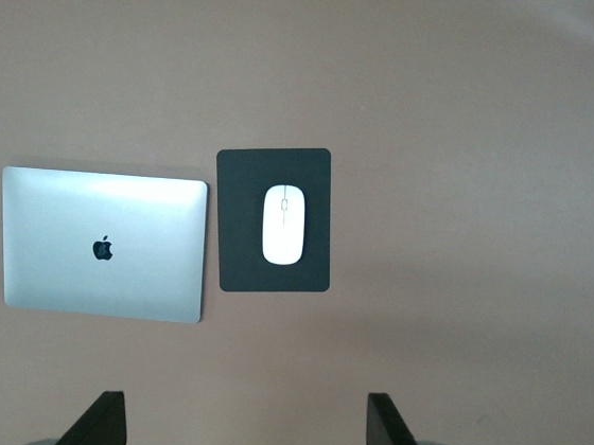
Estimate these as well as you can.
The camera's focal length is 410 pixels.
Q1. The mouse: how wide?
A: 1.1 inches
B: 2.4 inches
A1. B

Q2. What's the depth to the closed silver laptop?
A: 38.2 inches
B: 24.0 inches
A2. B

Q3. How long is the mouse?
A: 4.4 inches
B: 6.9 inches
C: 10.6 inches
A3. A

Q4. Camera-to-mouse range?
A: 11.7 inches
B: 90.8 inches
C: 23.2 inches
D: 45.9 inches
A4. C

